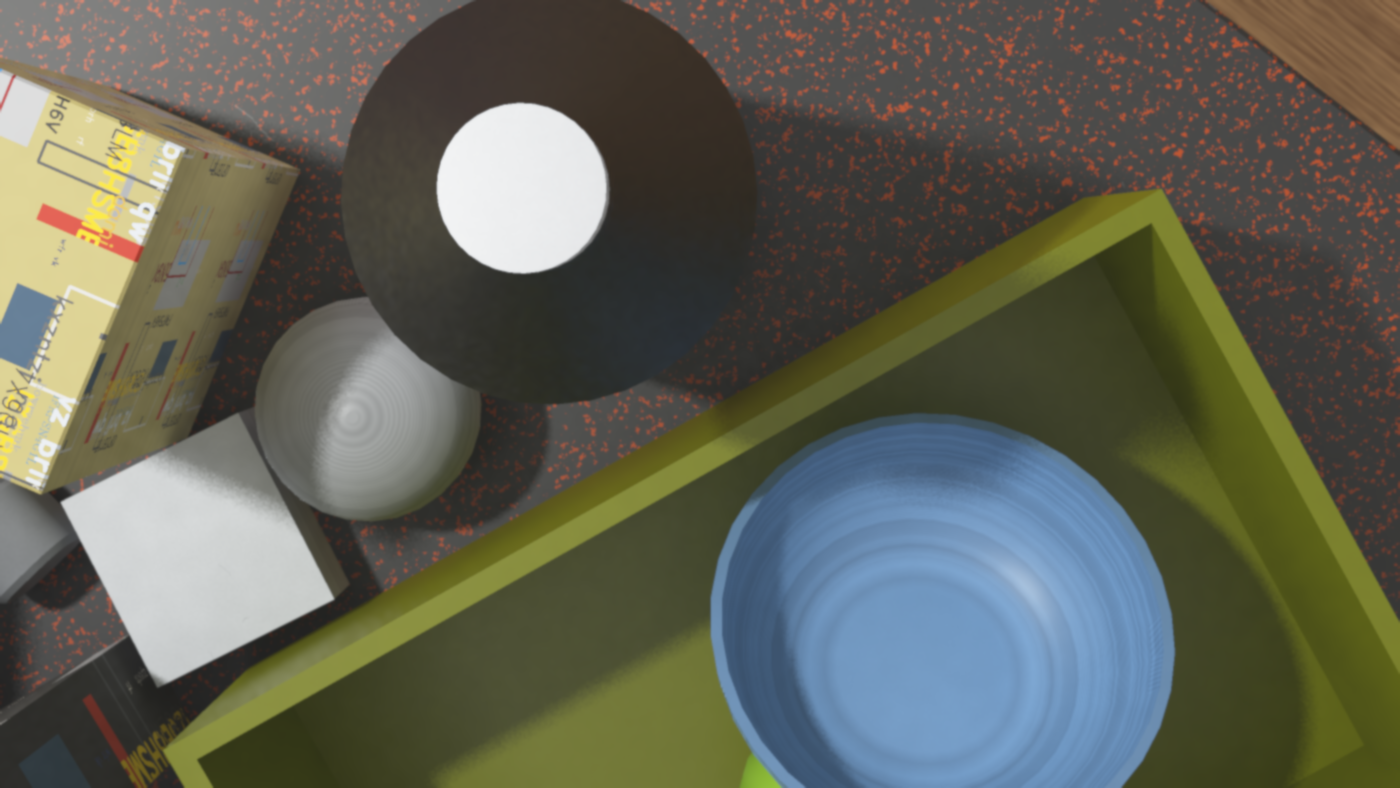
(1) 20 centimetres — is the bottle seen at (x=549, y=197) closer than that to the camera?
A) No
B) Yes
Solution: A
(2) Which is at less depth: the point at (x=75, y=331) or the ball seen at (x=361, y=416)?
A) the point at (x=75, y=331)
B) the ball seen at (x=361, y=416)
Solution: A
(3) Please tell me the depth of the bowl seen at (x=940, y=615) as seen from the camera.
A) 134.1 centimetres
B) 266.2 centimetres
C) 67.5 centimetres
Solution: C
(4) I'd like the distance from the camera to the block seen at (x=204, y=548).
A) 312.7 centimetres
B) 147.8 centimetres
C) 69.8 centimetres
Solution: C
